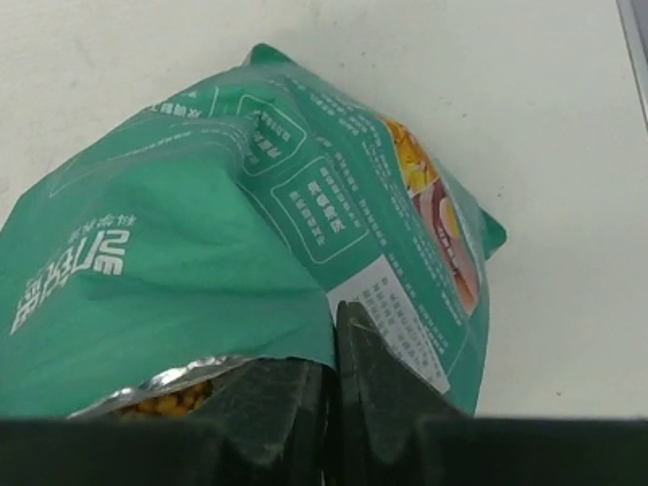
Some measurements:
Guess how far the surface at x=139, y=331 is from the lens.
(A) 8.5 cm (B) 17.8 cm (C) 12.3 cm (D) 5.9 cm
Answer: (C) 12.3 cm
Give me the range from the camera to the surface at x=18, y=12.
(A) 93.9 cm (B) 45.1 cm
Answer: (B) 45.1 cm
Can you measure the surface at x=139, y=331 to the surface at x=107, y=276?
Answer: 1.8 cm
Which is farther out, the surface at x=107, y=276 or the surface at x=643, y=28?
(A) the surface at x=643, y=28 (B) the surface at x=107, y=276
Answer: (A) the surface at x=643, y=28
